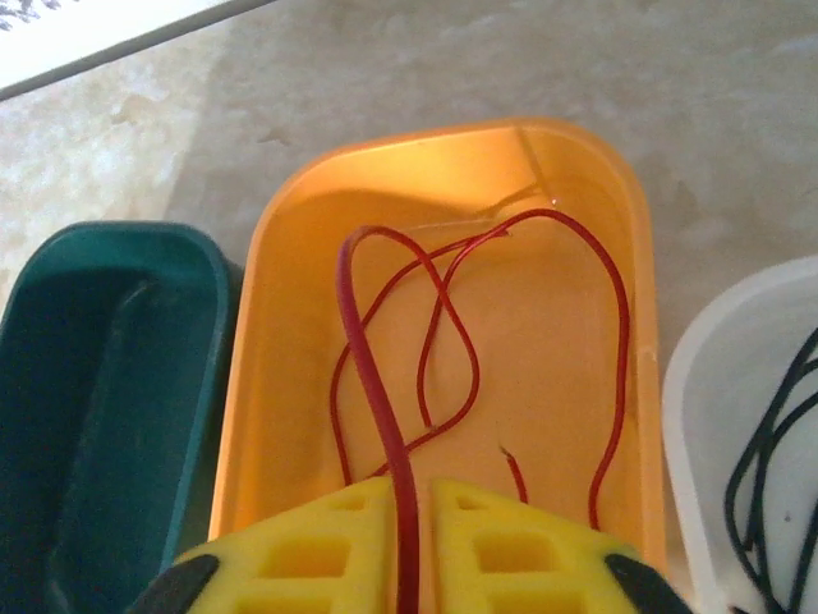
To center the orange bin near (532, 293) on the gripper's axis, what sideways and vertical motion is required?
The in-plane displacement from the gripper axis to the orange bin near (532, 293) amounts to 2.3 inches to the right and 0.8 inches down.
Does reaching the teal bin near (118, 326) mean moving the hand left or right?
Left for the teal bin near (118, 326).
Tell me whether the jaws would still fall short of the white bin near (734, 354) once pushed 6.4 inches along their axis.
No
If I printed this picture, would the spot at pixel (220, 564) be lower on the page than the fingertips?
Yes.
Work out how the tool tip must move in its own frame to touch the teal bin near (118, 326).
Using the gripper's own axes, the move from the fingertips to the teal bin near (118, 326) is 7.6 inches to the left, 3.1 inches down and 8.8 inches forward.
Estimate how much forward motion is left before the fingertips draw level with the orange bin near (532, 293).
Something like 5.7 inches.
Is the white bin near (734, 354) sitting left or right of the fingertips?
The answer is right.
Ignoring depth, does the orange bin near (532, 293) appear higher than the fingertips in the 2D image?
Yes.
